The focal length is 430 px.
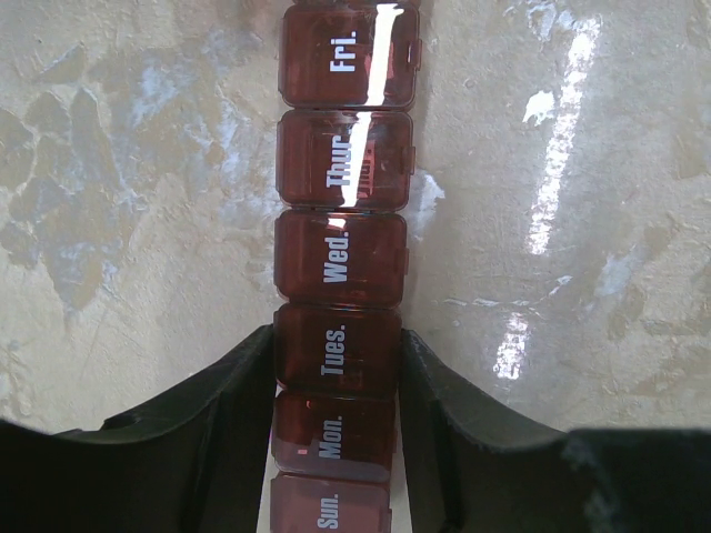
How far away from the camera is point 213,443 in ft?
0.262

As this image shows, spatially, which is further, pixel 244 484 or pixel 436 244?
pixel 436 244

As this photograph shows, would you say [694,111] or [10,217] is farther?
[10,217]

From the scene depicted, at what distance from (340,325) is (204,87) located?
9.6 cm

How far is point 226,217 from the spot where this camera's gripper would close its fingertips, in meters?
0.060

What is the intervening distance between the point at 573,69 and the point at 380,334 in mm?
101

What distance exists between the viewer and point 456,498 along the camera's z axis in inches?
2.57

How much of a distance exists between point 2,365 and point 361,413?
0.156 meters

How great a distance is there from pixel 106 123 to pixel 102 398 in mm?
107

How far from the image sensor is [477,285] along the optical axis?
0.480ft

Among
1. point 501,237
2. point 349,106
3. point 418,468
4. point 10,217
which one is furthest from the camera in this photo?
point 10,217

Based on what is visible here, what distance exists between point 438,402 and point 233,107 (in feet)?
0.395

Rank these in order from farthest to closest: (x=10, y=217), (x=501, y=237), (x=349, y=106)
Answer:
(x=10, y=217) → (x=501, y=237) → (x=349, y=106)

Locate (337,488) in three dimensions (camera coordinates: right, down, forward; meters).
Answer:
(-0.008, 0.070, 0.137)

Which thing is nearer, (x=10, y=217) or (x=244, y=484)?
(x=244, y=484)

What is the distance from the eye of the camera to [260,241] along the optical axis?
15.5 centimetres

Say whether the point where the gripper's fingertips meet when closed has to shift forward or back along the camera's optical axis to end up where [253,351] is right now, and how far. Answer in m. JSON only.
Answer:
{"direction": "back", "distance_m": 0.031}

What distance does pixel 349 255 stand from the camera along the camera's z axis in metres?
0.126

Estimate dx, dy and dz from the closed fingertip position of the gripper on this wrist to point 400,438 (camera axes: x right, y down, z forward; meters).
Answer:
(0.022, 0.036, 0.008)

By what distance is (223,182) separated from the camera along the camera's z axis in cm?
15.4

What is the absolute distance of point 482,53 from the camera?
0.136 metres

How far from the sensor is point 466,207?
0.143 meters

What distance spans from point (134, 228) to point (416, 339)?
0.112 m

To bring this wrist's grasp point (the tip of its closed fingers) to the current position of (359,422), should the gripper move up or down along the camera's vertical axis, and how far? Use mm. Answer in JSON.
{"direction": "down", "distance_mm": 23}

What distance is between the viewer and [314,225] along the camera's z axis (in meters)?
0.126

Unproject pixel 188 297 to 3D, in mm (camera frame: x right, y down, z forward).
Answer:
(-65, 10, 162)

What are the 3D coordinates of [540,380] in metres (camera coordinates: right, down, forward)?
(0.061, 0.038, 0.147)
